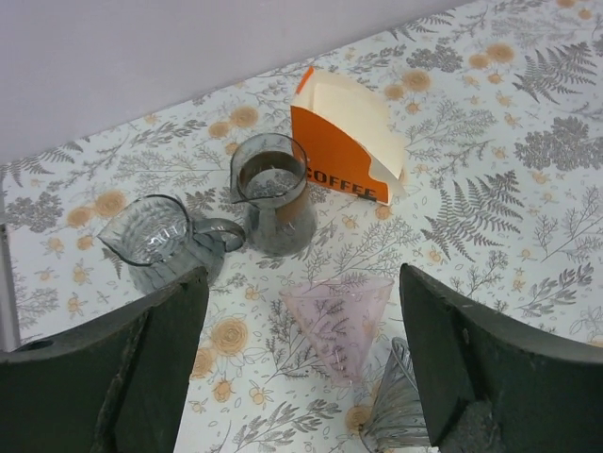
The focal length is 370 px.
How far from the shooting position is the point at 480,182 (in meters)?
0.474

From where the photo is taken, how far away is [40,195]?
19.07 inches

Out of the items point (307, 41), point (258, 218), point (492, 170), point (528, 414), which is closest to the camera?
point (528, 414)

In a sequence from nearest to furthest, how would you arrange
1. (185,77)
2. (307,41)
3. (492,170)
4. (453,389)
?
(453,389), (492,170), (185,77), (307,41)

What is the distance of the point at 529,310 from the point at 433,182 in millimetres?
185

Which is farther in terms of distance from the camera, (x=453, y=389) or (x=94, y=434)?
(x=453, y=389)

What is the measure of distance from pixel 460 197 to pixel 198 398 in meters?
0.384

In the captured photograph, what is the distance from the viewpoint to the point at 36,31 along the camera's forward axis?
0.390 metres

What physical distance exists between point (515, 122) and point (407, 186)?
7.55 inches

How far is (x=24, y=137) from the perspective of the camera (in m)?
0.484

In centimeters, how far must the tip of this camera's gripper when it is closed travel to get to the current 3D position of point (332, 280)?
28.3

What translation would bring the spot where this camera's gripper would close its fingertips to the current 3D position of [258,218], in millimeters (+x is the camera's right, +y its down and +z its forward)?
(-46, -29, 220)

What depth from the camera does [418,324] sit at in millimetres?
124

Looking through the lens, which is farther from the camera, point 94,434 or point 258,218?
point 258,218

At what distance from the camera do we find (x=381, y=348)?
0.395 m

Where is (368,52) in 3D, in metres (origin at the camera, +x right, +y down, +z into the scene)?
(0.096, -0.274, 0.575)

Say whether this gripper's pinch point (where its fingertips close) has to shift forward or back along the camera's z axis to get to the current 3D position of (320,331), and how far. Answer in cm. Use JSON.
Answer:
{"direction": "forward", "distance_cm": 25.5}

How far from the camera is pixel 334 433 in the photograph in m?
0.363

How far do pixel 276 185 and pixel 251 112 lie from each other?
217 mm

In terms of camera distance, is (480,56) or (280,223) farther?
(480,56)

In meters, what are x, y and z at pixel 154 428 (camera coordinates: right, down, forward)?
(-0.041, 0.054, 0.098)

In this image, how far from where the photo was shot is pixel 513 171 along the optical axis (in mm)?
480

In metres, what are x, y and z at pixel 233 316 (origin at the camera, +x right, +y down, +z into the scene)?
(-0.083, 0.099, 0.413)

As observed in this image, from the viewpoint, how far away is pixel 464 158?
0.490 m

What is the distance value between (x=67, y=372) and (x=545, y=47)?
2.368ft

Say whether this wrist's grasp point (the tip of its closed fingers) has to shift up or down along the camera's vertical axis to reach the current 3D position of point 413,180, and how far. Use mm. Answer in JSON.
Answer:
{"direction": "up", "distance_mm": 80}

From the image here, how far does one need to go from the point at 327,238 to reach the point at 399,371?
0.167m
